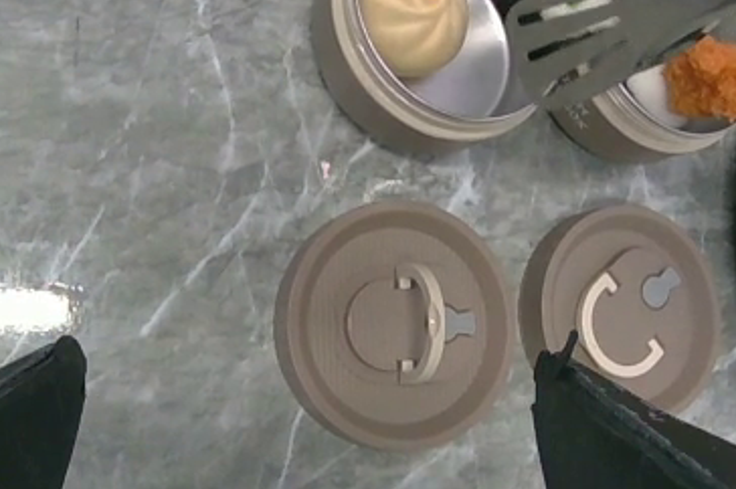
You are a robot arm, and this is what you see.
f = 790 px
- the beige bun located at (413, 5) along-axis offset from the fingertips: 24 cm
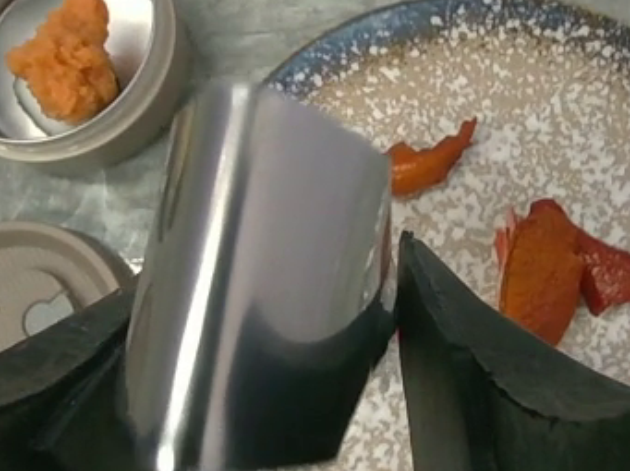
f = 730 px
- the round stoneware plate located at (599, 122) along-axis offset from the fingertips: 16 cm
